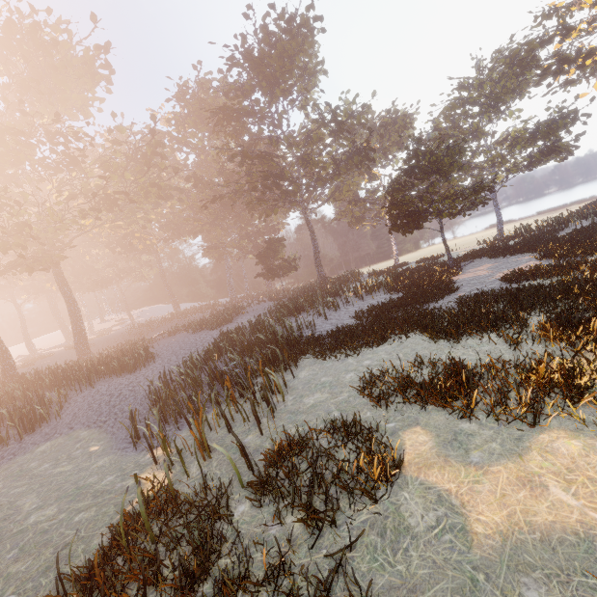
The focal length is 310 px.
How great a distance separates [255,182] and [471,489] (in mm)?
30009

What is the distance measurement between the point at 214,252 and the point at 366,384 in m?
50.4

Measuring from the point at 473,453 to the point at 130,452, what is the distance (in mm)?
9872

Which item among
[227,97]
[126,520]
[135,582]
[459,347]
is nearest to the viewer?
[135,582]

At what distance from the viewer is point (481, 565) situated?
11.1 ft

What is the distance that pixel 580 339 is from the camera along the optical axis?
7.24m

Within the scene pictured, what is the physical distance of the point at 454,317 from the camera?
1095cm

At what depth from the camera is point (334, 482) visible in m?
5.28

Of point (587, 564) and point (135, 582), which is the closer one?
point (587, 564)

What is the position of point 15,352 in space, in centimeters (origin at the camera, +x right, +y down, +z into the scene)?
(-5551, 1060, 6103)

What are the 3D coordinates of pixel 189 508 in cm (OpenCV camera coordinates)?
(-191, 369, 545)

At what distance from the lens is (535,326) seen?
8426 mm

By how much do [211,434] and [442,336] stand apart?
7779 mm

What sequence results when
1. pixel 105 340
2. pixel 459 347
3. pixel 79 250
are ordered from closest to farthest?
pixel 459 347, pixel 105 340, pixel 79 250

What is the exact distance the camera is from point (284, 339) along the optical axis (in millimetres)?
15631

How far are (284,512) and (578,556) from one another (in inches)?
144

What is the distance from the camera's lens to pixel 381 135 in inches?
1370

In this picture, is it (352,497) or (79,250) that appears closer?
(352,497)

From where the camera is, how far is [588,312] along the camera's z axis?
26.0ft

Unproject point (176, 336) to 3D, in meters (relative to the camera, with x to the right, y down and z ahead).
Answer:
(-14.11, 4.33, 35.70)

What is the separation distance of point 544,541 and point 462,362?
4379 mm

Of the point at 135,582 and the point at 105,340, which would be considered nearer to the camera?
the point at 135,582

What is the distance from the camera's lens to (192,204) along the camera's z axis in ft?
155
